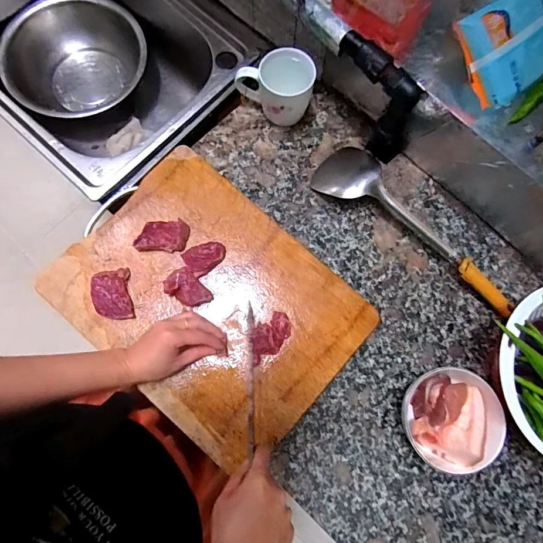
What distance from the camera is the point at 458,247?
0.560 metres

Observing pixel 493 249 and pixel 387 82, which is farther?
pixel 493 249

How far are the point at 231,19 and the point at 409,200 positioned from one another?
0.432 metres

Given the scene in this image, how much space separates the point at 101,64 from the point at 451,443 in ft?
3.138

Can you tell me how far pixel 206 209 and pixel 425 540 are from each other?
0.540 metres

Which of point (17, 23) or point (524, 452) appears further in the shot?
point (17, 23)

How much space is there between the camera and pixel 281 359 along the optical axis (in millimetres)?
494

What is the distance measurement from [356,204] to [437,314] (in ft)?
0.672

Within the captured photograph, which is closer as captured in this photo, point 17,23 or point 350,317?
point 350,317

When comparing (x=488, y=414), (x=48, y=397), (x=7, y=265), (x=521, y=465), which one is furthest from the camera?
(x=7, y=265)

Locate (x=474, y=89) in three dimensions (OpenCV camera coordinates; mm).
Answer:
(245, -218, 446)

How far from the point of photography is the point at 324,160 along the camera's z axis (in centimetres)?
58.5

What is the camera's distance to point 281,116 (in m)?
0.560

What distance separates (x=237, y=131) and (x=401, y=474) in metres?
0.555

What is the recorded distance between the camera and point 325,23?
48.3 cm

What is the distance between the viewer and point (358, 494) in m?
0.475

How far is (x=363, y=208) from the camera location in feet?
1.861

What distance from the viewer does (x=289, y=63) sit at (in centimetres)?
52.8

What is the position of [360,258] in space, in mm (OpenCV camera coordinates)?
(134, -19, 551)

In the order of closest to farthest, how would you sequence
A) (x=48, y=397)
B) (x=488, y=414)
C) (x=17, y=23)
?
(x=48, y=397) → (x=488, y=414) → (x=17, y=23)

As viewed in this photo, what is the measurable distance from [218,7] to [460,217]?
538mm

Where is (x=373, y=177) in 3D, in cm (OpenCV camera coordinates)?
(14.9, -13.6, 54.1)

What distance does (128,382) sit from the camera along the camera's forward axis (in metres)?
0.436
